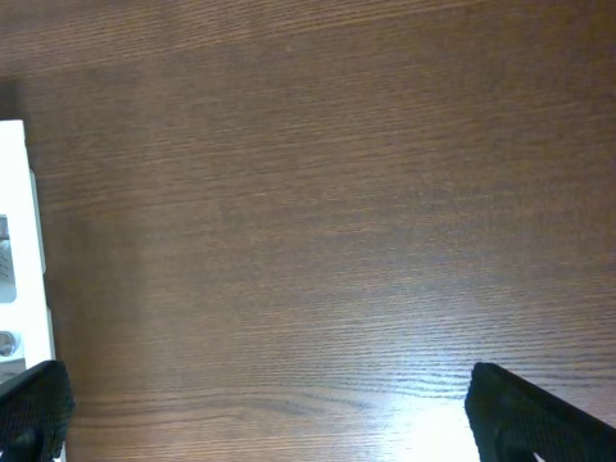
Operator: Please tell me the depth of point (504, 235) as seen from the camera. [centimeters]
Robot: I'd say 30.9 cm.
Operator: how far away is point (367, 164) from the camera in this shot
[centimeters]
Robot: Estimated at 29.7 cm.
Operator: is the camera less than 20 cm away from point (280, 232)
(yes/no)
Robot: No.
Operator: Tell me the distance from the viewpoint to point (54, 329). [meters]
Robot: It's roughly 0.301 m from the lens.
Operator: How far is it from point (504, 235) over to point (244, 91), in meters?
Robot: Roughly 0.209 m.
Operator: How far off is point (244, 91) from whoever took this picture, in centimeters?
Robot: It's roughly 28.7 cm from the lens.
